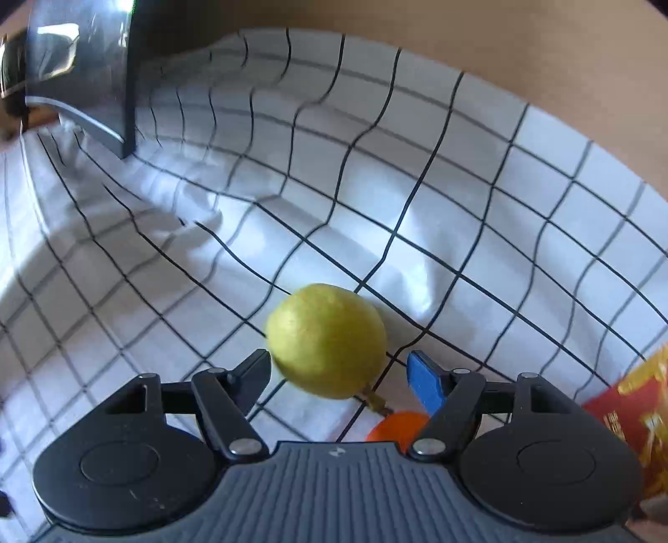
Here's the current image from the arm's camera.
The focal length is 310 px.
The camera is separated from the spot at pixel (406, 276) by 169 mm.
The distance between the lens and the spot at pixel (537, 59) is 117 mm.
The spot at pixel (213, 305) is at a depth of 197 mm.
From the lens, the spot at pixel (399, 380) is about 173 mm away.
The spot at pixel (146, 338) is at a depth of 172 mm.
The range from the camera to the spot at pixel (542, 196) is 162 mm.
